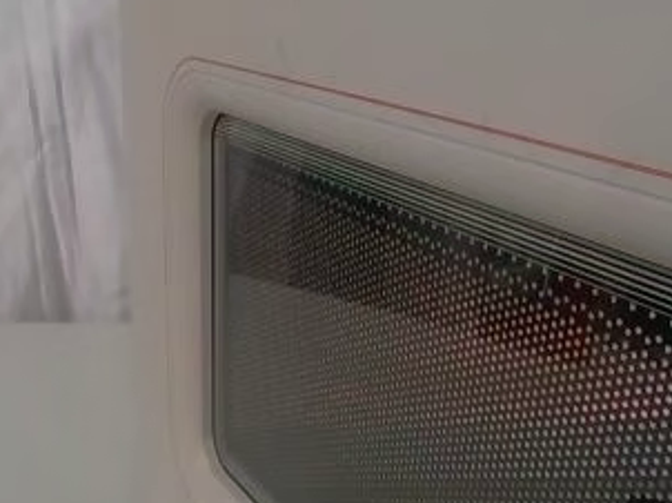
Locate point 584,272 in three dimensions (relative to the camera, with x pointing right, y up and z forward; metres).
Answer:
(0.046, -0.004, 0.167)

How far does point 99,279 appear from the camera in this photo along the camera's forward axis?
667 millimetres

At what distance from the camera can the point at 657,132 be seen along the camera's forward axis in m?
0.138

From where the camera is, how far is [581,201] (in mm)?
152

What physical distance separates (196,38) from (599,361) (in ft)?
0.509

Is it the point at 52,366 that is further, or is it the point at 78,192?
the point at 78,192

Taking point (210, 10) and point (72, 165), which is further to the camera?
point (72, 165)

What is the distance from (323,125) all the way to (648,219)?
9.3 cm

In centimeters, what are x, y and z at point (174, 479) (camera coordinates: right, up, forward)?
(-6.3, -8.9, 33.5)

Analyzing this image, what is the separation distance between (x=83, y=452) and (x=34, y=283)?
0.820 ft

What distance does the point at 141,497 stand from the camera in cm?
41.0

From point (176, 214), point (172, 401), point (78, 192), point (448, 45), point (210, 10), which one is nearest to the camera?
point (448, 45)

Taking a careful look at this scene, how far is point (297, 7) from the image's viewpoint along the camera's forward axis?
8.50 inches

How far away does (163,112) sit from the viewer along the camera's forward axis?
0.952ft

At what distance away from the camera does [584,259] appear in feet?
0.539

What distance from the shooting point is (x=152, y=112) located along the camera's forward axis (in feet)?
0.973

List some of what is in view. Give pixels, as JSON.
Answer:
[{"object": "dotted glass window", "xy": [590, 457]}]

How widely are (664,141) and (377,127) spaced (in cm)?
7.3
